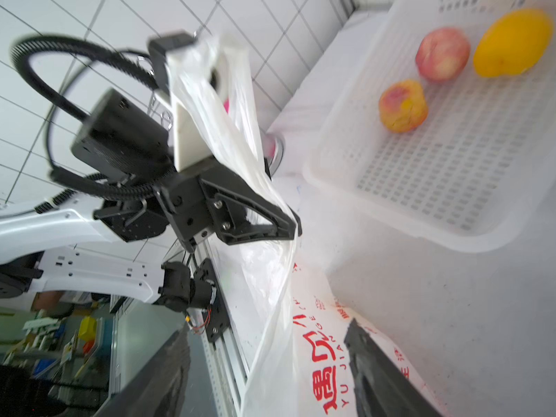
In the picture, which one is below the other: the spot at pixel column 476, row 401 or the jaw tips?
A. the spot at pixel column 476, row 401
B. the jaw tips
A.
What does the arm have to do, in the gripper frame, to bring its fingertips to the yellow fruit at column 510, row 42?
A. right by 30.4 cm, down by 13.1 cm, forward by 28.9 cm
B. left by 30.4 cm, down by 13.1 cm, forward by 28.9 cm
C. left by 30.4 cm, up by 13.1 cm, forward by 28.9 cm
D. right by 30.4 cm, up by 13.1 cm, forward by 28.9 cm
D.
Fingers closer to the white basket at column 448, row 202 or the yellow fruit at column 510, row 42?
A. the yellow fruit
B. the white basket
B.
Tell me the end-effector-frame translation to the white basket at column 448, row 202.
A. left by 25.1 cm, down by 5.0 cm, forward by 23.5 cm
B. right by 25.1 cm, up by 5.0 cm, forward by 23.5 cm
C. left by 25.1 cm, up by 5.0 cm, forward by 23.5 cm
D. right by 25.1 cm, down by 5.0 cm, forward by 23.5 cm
D.
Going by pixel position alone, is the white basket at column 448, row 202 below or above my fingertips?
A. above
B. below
A.
